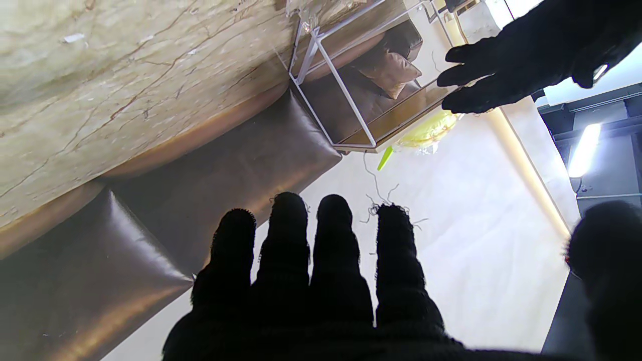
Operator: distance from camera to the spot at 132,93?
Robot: 9.4 inches
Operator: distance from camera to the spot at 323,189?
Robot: 26.3 inches
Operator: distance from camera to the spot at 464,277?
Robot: 32.3 inches
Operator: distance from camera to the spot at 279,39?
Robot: 13.5 inches
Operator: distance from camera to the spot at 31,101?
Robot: 6.7 inches
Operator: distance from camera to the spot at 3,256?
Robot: 14.7 inches
